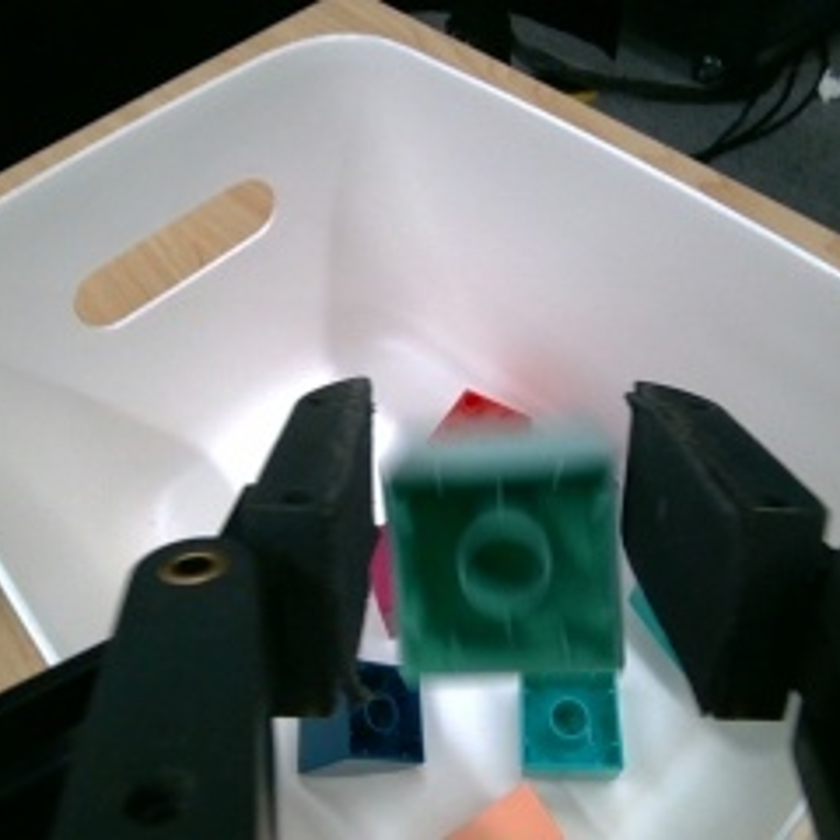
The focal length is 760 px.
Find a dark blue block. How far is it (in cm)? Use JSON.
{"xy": [362, 743], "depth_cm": 24.7}
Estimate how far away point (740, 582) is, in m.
0.076
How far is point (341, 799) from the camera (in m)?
0.256
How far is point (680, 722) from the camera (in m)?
0.262
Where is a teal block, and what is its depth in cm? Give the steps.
Pixel: (572, 708)
Edge pixels: (523, 724), (617, 724)
Apparent size = 617 - 523 = 94 px
Actual size ≈ 3.1 cm
Distance from the camera = focal length · actual size / apparent size = 760 · 3.1 / 94 = 25.1 cm
